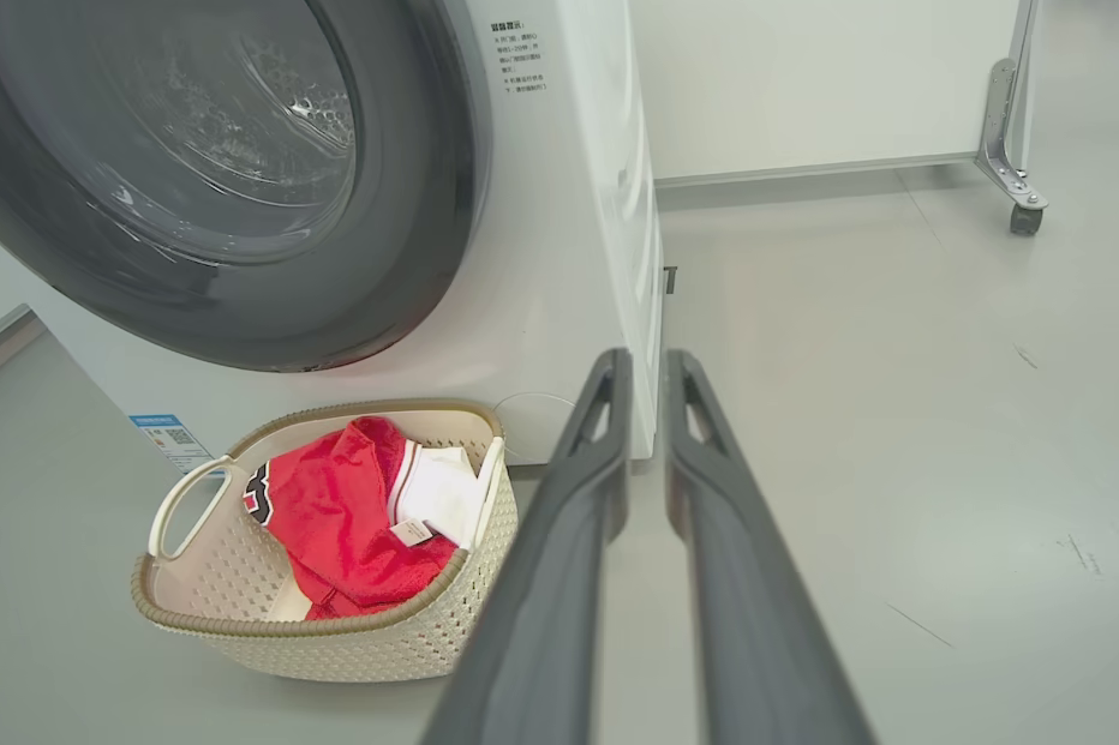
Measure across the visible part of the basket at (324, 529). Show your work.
Real size: about 24.1 cm
Opposite edges: (324, 408), (324, 680)
Size in the image = 680 - 408 = 272 px
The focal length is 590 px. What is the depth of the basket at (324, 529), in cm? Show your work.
Depth = focal length * real size / size in the image = 590 * 24.1 / 272 = 52.3 cm
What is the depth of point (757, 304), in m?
0.858
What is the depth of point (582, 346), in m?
0.522
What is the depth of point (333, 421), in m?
0.568
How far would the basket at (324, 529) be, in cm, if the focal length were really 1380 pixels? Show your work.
Depth = focal length * real size / size in the image = 1380 * 24.1 / 272 = 122.3 cm
